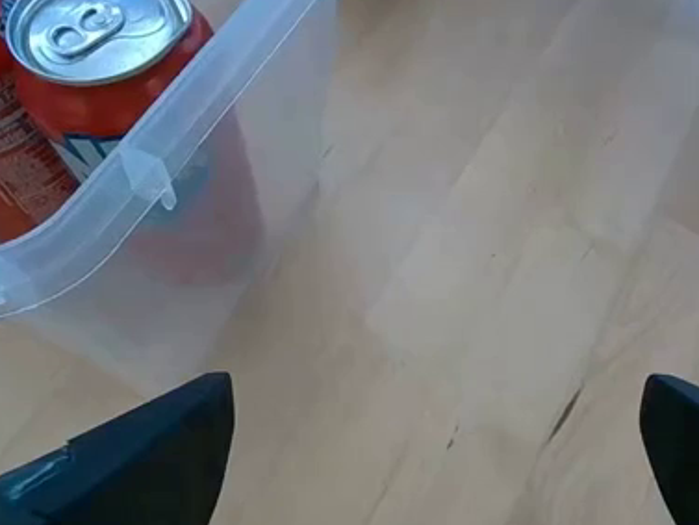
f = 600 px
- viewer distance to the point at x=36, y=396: 0.26 meters
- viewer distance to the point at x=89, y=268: 0.13 meters
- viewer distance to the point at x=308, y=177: 0.31 meters
